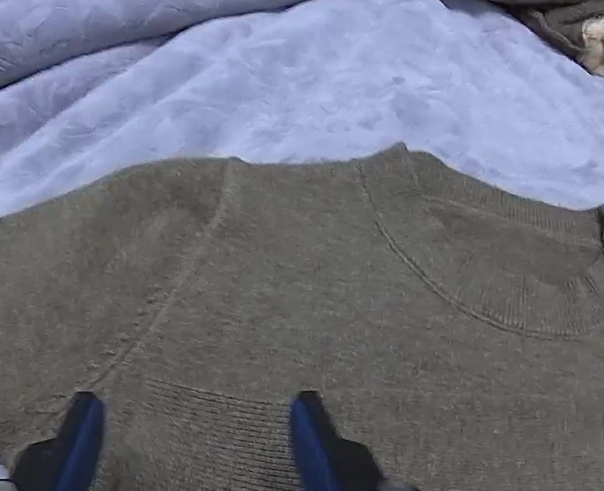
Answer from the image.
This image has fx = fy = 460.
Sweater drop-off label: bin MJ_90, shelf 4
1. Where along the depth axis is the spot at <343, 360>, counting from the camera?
approximately 191 millimetres
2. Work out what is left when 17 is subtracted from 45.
28
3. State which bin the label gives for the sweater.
The label gives bin MJ_90.
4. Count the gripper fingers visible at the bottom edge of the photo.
There are two gripper fingers.
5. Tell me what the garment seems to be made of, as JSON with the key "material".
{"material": "knitted fabric"}
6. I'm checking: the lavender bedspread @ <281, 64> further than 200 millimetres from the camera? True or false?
true
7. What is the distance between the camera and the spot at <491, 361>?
approximately 194 millimetres
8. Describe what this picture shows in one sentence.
A brownish knitted sweater with a ribbed collar lies spread out on a pale lavender cloth, with two dark gripper fingers at the bottom edge.
